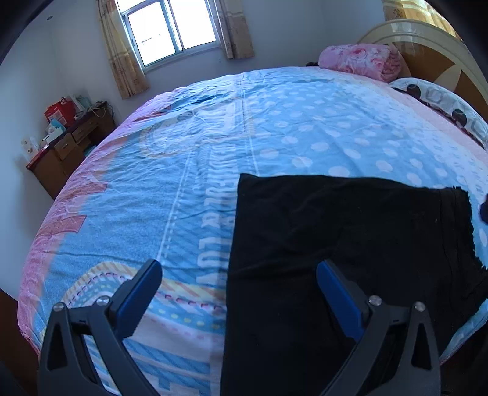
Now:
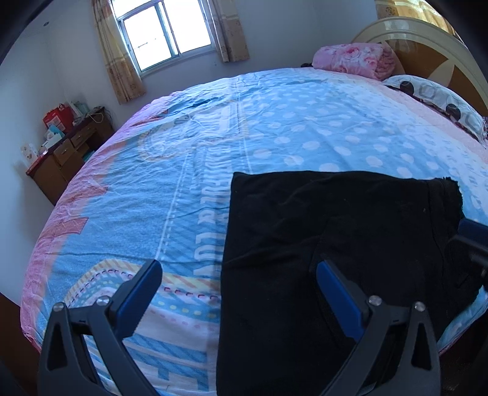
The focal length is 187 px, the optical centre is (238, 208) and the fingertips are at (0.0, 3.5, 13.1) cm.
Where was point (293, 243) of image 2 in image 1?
[306, 254]
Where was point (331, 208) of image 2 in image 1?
[345, 216]
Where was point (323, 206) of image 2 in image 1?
[337, 214]
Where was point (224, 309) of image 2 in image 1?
[229, 318]
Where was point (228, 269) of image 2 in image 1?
[235, 279]
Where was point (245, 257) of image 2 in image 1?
[255, 268]
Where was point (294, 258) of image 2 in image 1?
[307, 271]
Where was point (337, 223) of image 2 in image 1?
[351, 233]
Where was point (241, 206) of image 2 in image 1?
[248, 210]
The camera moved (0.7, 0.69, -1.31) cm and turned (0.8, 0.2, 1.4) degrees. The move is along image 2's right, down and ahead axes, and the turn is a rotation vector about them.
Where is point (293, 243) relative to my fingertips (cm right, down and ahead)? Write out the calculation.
Match in image 1: (306, 254)
Lens distortion: too large to triangulate
Depth by eye ≈ 14.3 cm
Right of the camera ≈ 4.4 cm
Down from the camera ≈ 2.8 cm
Offset = (right, down, depth) − fingertips = (4.4, 2.8, 14.3) − (0.0, 3.5, 13.1) = (4.4, -0.7, 1.2) cm
Is that point where the fingertips would close? maybe
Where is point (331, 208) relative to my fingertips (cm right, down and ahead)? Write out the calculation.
Match in image 1: (345, 216)
Lens distortion: too large to triangulate
Depth by eye ≈ 15.3 cm
Right of the camera ≈ 8.3 cm
Down from the camera ≈ 0.0 cm
Offset = (right, down, depth) − fingertips = (8.3, 0.0, 15.3) − (0.0, 3.5, 13.1) = (8.3, -3.5, 2.2) cm
Is that point where the fingertips would close? no
